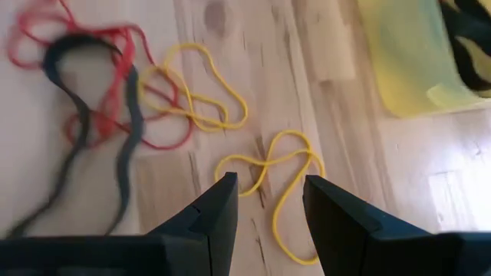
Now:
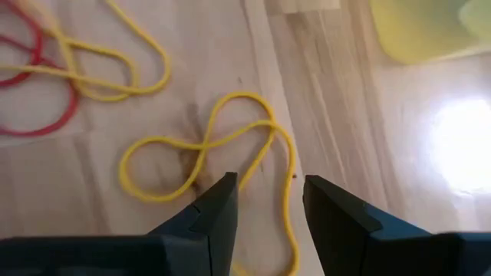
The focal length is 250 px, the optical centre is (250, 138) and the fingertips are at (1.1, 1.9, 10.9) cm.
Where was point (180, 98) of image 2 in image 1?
[252, 132]
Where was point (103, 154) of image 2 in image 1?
[204, 164]
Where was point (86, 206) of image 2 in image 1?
[192, 197]
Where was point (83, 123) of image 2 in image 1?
[194, 144]
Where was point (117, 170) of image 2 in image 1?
[212, 175]
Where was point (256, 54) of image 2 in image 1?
[300, 106]
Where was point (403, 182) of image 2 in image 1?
[399, 200]
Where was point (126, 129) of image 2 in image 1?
[219, 149]
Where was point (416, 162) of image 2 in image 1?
[408, 186]
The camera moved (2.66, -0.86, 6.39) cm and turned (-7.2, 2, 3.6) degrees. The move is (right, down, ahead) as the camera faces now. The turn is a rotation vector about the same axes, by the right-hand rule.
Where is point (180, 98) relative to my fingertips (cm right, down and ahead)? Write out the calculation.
Match in image 1: (252, 132)
Lens distortion: small
Corrected for the turn = (252, 132) rotated by (7.2, -2, -3.6) degrees = (242, 100)
Shift in x = 242 - 180 = 62 px
Pixels from centre = 242 - 250 = -8 px
Depth = (focal length * move right - pixels from centre * move ahead) / shift = (250 * 2.66 - (-8) * 6.39) / 62 = (665 - (-51.12)) / 62 = 716.12 / 62 = 11.6 cm
Right of the camera = (x - centre x) * depth / focal length = (180 - 250) * 11.6 / 250 = -3.2 cm
Down from the camera = (y - centre y) * depth / focal length = (98 - 138) * 11.6 / 250 = -1.9 cm
Offset = (right, down, depth) - fingertips = (-3.2, -1.9, 11.6) - (1.1, 1.9, 10.9) = (-4.3, -3.8, 0.7) cm
Between the fingers? no
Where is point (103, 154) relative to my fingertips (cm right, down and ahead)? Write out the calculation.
Match in image 1: (204, 164)
Lens distortion: small
Corrected for the turn = (204, 164) rotated by (7.2, -2, -3.6) degrees = (196, 136)
Shift in x = 196 - 103 = 93 px
Pixels from centre = 196 - 250 = -54 px
Depth = (focal length * move right - pixels from centre * move ahead) / shift = (250 * 2.66 - (-54) * 6.39) / 93 = (665 - (-345.06)) / 93 = 1010.06 / 93 = 10.9 cm
Right of the camera = (x - centre x) * depth / focal length = (103 - 250) * 10.9 / 250 = -6.4 cm
Down from the camera = (y - centre y) * depth / focal length = (154 - 138) * 10.9 / 250 = 0.7 cm
Offset = (right, down, depth) - fingertips = (-6.4, 0.7, 10.9) - (1.1, 1.9, 10.9) = (-7.5, -1.2, 0.0) cm
Between the fingers? no
